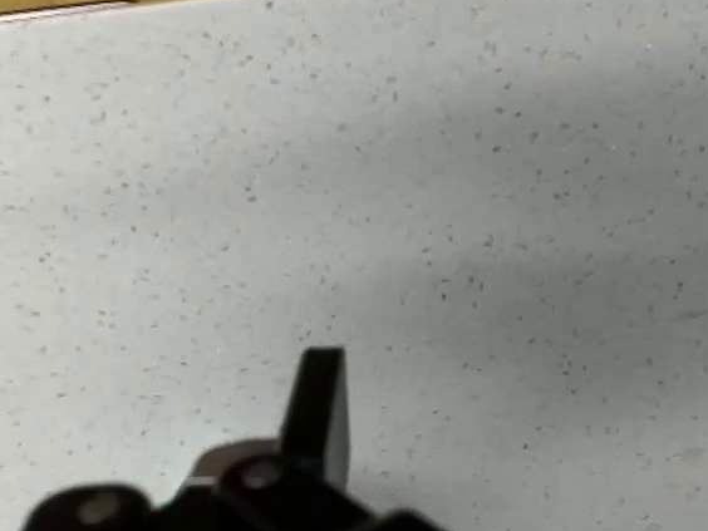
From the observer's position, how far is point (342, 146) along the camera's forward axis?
36.7cm

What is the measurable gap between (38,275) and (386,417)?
0.157m

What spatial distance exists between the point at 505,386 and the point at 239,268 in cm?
12.8

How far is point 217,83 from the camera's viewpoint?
14.07 inches

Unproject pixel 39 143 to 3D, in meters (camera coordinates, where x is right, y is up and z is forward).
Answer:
(-0.120, 0.047, 0.362)

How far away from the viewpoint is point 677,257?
1.275 ft

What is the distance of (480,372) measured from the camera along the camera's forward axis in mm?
401

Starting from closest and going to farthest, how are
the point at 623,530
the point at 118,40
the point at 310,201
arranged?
the point at 118,40
the point at 310,201
the point at 623,530

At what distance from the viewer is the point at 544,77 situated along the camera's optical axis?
1.187 feet

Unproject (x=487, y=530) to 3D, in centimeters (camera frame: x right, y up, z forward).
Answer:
(6.3, -12.5, 42.8)

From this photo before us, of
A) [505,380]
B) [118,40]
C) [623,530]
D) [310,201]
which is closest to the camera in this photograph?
[118,40]

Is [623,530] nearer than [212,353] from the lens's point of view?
No

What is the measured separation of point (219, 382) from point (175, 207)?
78 millimetres

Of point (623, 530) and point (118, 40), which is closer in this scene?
point (118, 40)

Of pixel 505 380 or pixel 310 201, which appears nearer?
pixel 310 201

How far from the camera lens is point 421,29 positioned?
354 mm

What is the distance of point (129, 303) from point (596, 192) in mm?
199

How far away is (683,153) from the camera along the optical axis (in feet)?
1.228

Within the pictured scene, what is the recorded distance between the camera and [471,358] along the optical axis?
1.309 ft

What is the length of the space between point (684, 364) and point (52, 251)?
276 millimetres

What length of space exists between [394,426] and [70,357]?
0.141m

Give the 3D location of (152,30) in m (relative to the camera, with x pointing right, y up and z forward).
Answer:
(-0.075, 0.088, 0.350)

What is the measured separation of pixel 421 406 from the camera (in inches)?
15.96
